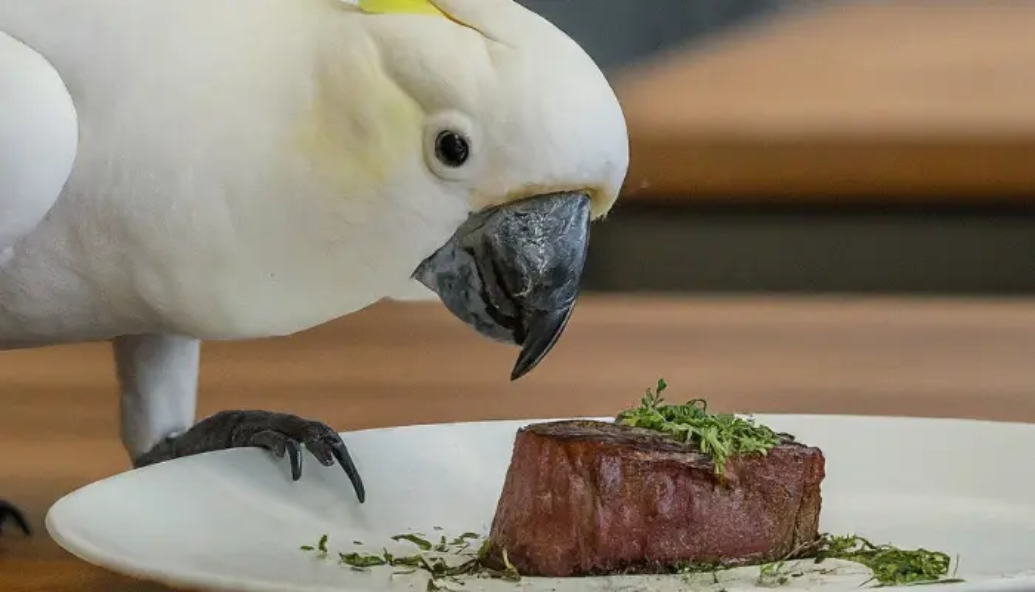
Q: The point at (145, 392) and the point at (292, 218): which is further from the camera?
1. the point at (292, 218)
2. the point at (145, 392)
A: 2
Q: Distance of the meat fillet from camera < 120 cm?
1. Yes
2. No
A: 1
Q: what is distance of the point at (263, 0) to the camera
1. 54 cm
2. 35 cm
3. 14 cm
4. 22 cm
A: 1
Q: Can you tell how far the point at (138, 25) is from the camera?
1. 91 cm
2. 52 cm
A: 2
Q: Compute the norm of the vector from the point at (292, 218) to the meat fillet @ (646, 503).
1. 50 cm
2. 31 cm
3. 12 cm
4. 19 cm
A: 3
